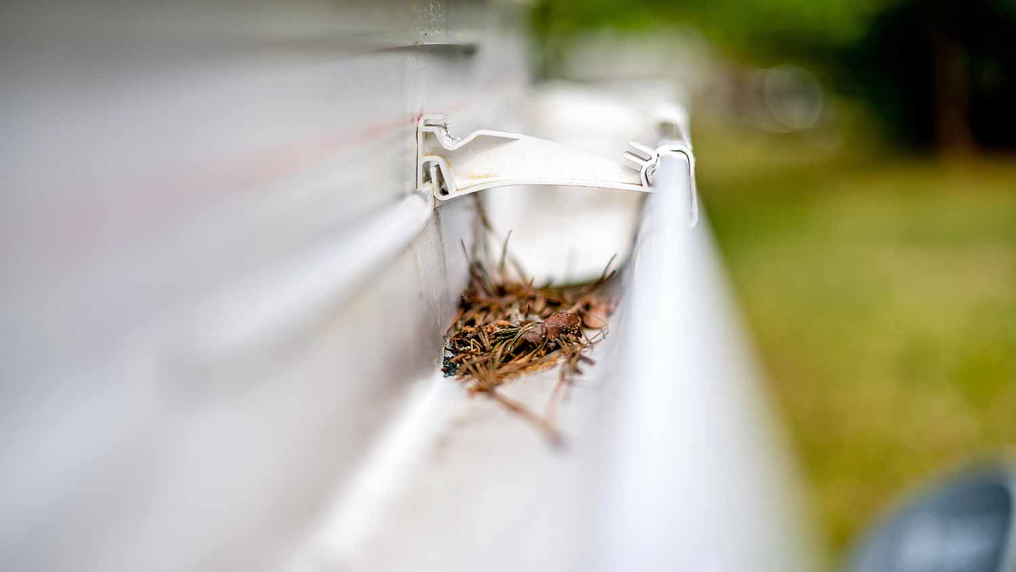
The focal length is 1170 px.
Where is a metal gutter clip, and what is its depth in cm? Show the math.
Location: (528, 162)
Edge pixels: (416, 156), (693, 172)
Apparent span = √((693 − 416)² + (172 − 156)²) = 277 px
Actual span ≈ 13.3 cm
Distance from the camera = focal length × actual span / apparent span = 1170 × 13.3 / 277 = 56.2 cm
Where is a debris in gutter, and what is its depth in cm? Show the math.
Location: (524, 331)
Edge pixels: (445, 352), (614, 307)
Apparent span = √((614 − 445)² + (352 − 307)²) = 175 px
Actual span ≈ 8.1 cm
Distance from the camera = focal length × actual span / apparent span = 1170 × 8.1 / 175 = 54.2 cm
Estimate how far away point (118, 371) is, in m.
0.334
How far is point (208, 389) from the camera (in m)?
0.358
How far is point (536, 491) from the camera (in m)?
0.421
